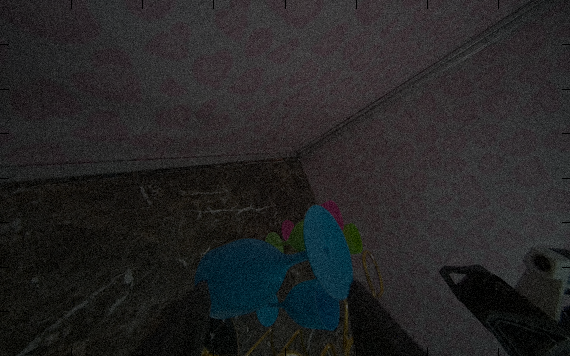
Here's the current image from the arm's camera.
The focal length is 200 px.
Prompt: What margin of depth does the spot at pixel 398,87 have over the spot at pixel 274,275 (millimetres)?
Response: 478 mm farther.

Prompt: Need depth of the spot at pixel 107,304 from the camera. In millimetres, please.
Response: I'd estimate 283 mm.

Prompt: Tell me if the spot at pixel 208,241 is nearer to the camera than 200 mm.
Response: no

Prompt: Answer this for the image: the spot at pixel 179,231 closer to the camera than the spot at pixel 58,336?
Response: no

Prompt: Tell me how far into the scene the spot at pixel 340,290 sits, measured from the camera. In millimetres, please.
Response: That's 166 mm.

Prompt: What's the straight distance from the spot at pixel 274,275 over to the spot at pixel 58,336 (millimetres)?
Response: ~279 mm

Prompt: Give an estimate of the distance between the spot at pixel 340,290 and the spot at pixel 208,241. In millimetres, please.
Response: I get 332 mm.

